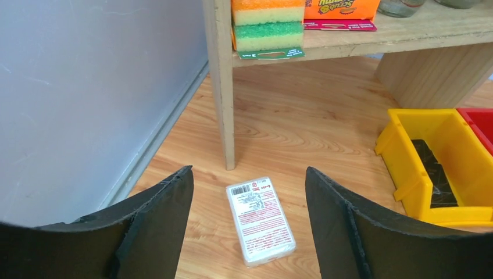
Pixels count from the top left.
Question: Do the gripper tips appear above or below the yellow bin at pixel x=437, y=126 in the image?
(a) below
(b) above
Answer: (a) below

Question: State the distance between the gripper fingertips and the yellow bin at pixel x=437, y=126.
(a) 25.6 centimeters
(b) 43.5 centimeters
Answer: (b) 43.5 centimeters

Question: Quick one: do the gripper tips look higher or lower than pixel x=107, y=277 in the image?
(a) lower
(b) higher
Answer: (b) higher

